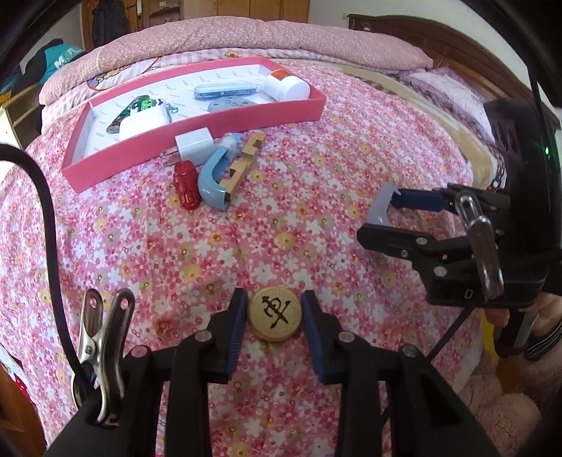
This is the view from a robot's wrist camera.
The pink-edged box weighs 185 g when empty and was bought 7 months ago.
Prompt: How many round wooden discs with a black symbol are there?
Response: Just one.

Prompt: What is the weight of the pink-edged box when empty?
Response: 185 g

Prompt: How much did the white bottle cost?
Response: I can't tell the bottle's price from the photo.

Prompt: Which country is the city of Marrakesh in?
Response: Marrakesh is in Morocco.

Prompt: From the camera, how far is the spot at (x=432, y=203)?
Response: about 6.0 inches

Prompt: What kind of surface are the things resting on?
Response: They are on a bed covered with a pink floral sheet.

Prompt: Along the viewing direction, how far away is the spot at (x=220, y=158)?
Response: about 5.9 inches

